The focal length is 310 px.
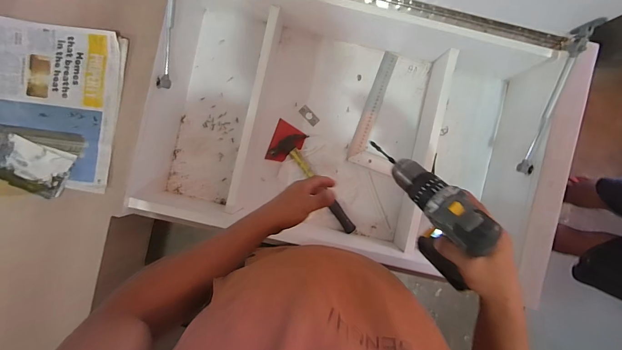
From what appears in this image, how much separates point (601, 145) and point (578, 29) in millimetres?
1242

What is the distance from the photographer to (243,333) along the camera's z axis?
24.5 cm

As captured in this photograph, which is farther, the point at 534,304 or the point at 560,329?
the point at 560,329

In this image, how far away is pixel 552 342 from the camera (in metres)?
1.12

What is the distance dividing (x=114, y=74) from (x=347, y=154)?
1.782 feet

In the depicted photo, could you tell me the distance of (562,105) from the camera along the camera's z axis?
64.1 cm

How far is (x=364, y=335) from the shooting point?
29.4 cm

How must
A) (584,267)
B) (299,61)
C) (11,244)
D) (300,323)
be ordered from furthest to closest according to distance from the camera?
(584,267) > (299,61) > (11,244) > (300,323)

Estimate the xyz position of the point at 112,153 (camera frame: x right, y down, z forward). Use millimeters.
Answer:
(-397, -42, 620)

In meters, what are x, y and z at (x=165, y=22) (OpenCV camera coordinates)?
(-0.291, -0.305, 0.619)

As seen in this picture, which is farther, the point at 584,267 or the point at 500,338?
the point at 584,267

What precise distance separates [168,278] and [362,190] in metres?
0.54

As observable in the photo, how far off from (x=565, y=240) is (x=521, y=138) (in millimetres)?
545

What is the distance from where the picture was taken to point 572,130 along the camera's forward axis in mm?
637

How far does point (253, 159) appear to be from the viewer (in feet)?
2.44

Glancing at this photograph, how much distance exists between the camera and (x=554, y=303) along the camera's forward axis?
113.1 cm

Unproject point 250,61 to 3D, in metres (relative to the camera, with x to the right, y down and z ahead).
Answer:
(-0.154, -0.289, 0.789)

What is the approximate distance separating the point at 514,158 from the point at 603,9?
1.007 feet

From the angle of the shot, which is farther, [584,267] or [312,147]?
[584,267]

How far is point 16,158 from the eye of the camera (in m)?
0.61

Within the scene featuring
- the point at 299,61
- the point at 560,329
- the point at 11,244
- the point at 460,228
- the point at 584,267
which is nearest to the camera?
the point at 460,228

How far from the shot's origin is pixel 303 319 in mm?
274

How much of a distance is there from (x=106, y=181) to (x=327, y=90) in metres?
0.54
